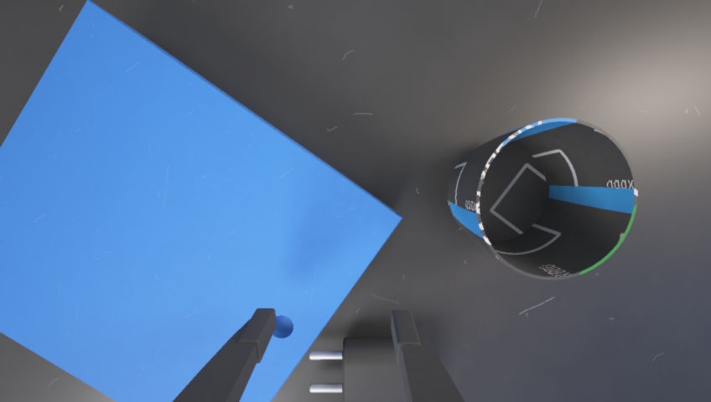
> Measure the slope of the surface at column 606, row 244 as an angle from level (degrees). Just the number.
89
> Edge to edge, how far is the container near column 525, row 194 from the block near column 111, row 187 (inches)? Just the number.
1
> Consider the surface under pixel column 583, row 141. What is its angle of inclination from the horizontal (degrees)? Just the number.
87
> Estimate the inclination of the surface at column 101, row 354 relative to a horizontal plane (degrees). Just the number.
0
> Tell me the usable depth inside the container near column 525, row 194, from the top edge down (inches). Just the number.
2
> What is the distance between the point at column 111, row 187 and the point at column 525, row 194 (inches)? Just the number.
8
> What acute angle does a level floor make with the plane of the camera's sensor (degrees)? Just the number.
6
